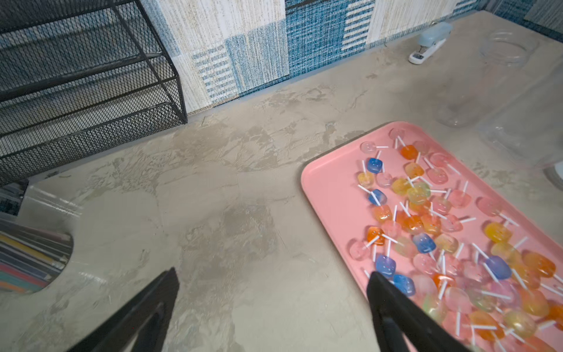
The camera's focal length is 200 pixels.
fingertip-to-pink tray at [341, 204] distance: 216 millimetres.
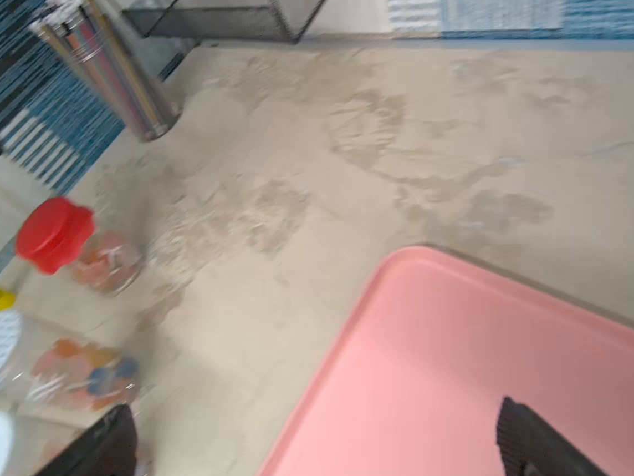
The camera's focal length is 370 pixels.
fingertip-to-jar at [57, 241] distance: 362 millimetres.
